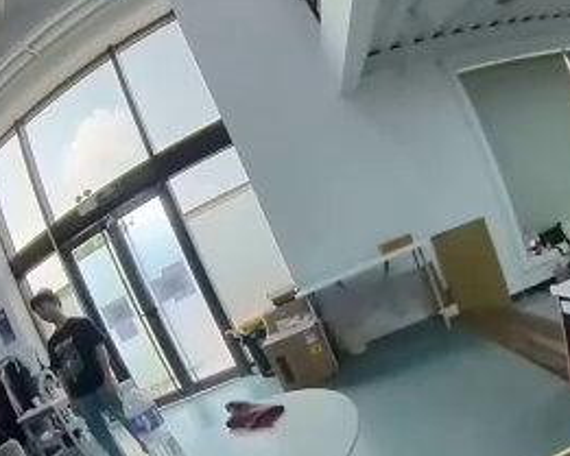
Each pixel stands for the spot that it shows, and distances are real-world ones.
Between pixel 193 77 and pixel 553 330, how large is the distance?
4.11 metres

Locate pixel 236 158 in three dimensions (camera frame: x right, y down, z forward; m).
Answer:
(-0.497, -0.737, 3.554)

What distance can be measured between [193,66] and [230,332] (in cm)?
295.4

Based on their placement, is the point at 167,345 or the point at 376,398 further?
the point at 167,345

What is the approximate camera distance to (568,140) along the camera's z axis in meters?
3.15

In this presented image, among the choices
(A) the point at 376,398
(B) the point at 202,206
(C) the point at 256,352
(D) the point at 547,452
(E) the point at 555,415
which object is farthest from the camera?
(B) the point at 202,206

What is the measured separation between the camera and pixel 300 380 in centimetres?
236.8

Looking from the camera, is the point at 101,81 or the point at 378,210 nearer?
the point at 378,210

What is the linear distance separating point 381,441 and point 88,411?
83.80 inches

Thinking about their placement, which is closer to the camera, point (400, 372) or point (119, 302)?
point (400, 372)

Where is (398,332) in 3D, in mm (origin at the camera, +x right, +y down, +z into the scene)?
(1029, 904, 2751)

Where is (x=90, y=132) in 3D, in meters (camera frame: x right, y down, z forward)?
(-2.281, -1.245, 3.775)

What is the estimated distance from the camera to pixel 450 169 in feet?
10.20

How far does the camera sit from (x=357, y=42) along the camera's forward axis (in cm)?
241.0

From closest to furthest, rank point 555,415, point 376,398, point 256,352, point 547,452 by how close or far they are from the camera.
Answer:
1. point 547,452
2. point 555,415
3. point 376,398
4. point 256,352

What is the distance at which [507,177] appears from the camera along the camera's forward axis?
3165 millimetres

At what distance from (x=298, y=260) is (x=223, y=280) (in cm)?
86.8

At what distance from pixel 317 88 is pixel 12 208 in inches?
160.83

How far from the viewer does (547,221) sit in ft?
10.16

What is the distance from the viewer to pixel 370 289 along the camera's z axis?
295.5 centimetres

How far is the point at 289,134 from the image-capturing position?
3.27 metres

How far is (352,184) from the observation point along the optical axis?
10.386 feet

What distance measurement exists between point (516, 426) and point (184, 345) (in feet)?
10.76
